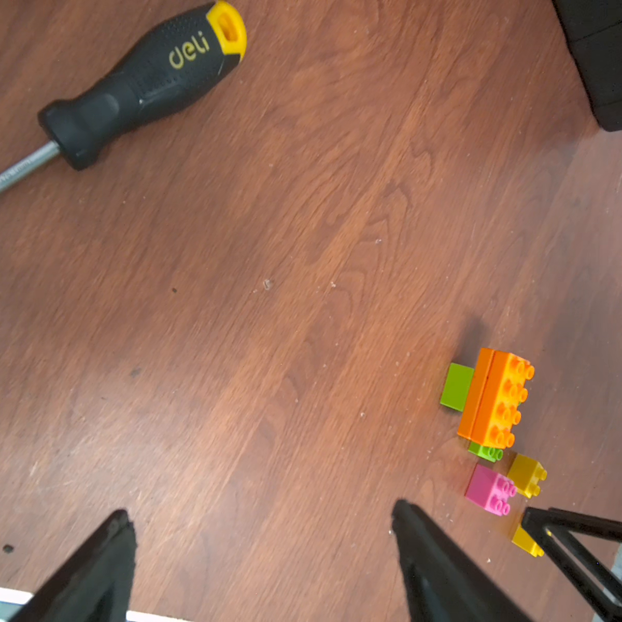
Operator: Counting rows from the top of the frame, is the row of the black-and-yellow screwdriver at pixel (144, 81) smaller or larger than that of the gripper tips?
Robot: Smaller
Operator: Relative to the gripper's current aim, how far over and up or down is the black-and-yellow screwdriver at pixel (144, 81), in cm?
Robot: Left: 5 centimeters, up: 10 centimeters
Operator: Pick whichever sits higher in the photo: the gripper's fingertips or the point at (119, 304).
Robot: The point at (119, 304)
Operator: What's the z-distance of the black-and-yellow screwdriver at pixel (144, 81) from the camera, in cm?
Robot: 13 centimeters
